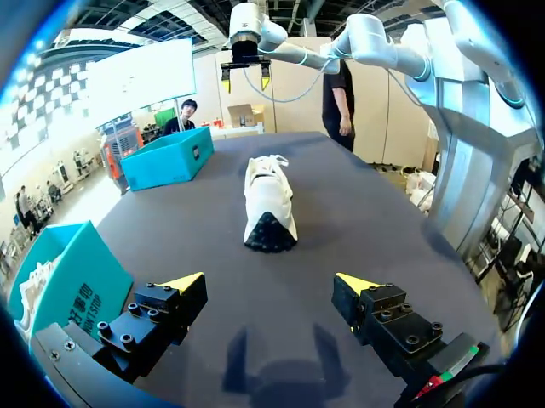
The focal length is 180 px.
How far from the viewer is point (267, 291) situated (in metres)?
0.233

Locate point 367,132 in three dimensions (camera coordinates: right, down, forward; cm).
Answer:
(135.2, -106.7, 210.5)

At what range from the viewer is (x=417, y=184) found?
1696 millimetres

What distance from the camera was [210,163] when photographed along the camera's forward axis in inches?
27.91

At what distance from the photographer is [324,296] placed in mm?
217

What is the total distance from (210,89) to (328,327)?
9.286ft

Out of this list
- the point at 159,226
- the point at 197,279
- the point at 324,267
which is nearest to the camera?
the point at 197,279

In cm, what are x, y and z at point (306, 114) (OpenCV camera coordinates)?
(47.0, -125.8, 214.9)

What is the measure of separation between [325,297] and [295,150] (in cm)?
65.2

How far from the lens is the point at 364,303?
6.2 centimetres

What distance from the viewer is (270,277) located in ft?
0.829

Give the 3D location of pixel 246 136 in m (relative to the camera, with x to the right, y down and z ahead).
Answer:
(-0.161, -0.471, 1.110)

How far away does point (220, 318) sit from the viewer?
0.199 metres

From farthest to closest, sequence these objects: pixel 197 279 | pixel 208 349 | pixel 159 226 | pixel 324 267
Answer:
pixel 159 226 → pixel 324 267 → pixel 208 349 → pixel 197 279

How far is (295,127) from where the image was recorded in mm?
2277

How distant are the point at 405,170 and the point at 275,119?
2203mm

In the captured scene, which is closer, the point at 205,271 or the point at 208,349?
the point at 208,349

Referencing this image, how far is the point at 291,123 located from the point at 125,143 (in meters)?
2.772

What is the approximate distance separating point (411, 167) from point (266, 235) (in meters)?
3.145

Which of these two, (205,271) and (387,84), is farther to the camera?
(387,84)

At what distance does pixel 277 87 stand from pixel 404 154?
216.0 centimetres

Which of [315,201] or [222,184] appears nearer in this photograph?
[315,201]

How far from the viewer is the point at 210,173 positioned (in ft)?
2.017
